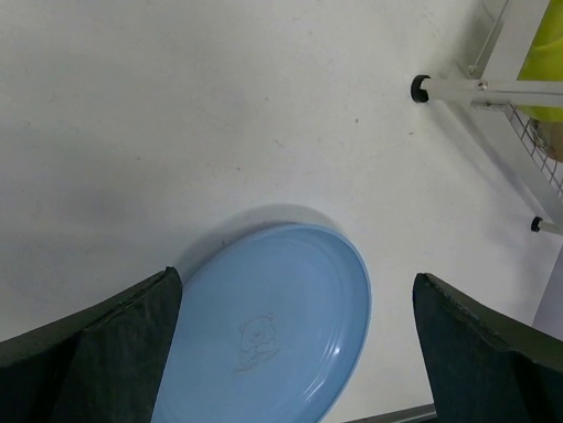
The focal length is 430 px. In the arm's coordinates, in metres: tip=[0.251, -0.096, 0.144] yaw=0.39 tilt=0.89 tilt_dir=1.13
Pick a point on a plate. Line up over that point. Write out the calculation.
Plate: at (271, 335)
Spot straight below the gripper: (140, 199)
Error right in the picture ≈ 0.087 m
Error up in the picture ≈ -0.125 m
Picture right, in the arm's axes = (cos(yaw), sin(yaw)) = (cos(0.39), sin(0.39)) = (0.925, 0.380)
Picture up, in the arm's axes = (-sin(yaw), cos(yaw)) = (-0.380, 0.925)
Move = error right × picture right + error up × picture up = 0.087 × (0.925, 0.380) + (-0.125) × (-0.380, 0.925) = (0.128, -0.083) m
New position = tip + move = (0.251, -0.096) + (0.128, -0.083) = (0.379, -0.179) m
Length of the move = √(0.128² + (-0.083)²) = 0.153 m
Lined up already (within 0.02 m)? 0.153 ≥ 0.02, so no
